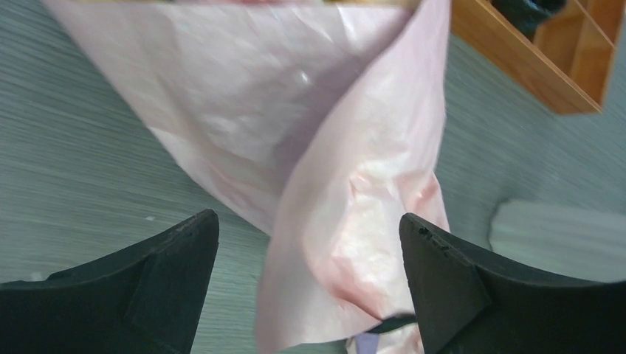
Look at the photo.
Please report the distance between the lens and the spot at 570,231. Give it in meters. 0.325 m.
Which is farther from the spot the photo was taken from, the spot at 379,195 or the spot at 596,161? The spot at 596,161.
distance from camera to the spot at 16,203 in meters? 0.183 m.
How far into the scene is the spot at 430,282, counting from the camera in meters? 0.107 m.
